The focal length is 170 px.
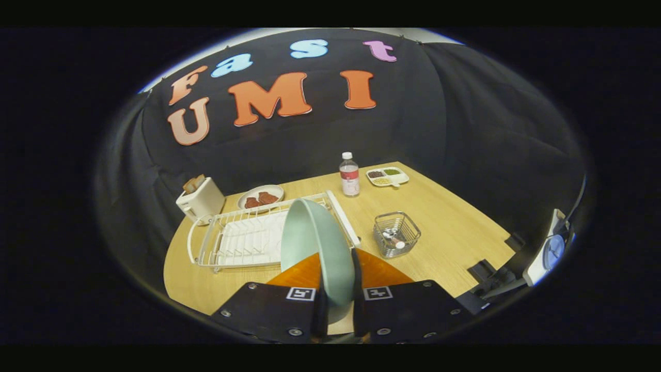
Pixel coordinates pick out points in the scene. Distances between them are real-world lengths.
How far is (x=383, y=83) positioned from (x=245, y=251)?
0.971 metres

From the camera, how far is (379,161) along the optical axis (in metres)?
0.922

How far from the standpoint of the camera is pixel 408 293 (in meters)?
0.067

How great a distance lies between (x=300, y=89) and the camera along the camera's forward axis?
1.944ft

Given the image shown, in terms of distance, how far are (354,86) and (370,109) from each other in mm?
156

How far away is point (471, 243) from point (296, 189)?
66.7 cm

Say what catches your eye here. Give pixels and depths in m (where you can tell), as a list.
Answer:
- small wire basket [396, 233]
- wooden table [454, 227]: 0.407 m
- divided snack tray [387, 176]: 0.672 m
- white dish rack [242, 237]: 0.458 m
- water bottle [349, 174]
- pale green plate [315, 243]

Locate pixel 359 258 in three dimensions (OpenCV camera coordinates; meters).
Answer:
(0.020, 0.059, 0.123)

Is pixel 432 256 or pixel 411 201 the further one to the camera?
pixel 411 201

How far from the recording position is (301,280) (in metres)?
0.094

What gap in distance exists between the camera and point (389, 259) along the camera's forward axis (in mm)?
360

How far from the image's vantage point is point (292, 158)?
0.799 m

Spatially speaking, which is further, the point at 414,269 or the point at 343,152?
the point at 343,152

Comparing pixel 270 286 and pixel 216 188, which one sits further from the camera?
pixel 216 188

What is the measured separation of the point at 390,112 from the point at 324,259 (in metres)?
0.881

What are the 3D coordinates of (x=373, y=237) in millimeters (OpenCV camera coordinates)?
(103, 138, 428)

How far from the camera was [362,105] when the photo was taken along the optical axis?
2.294 feet

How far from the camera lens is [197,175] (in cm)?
70.2
